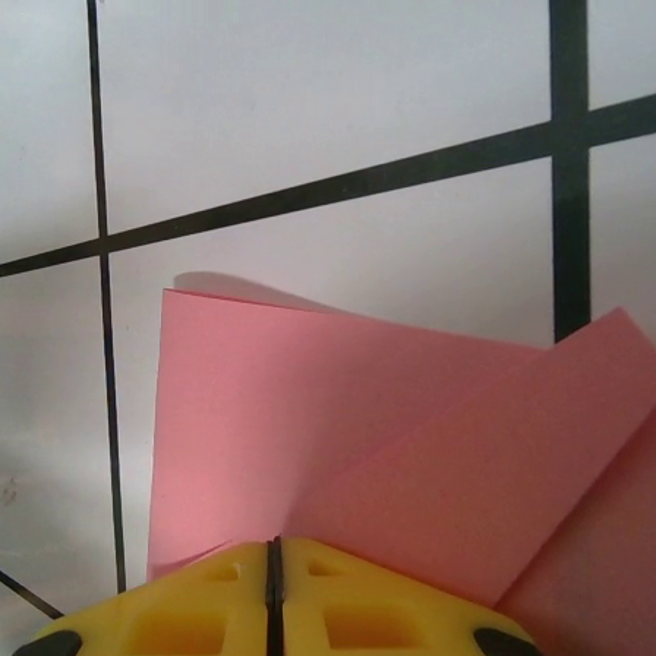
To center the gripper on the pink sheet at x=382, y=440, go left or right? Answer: right
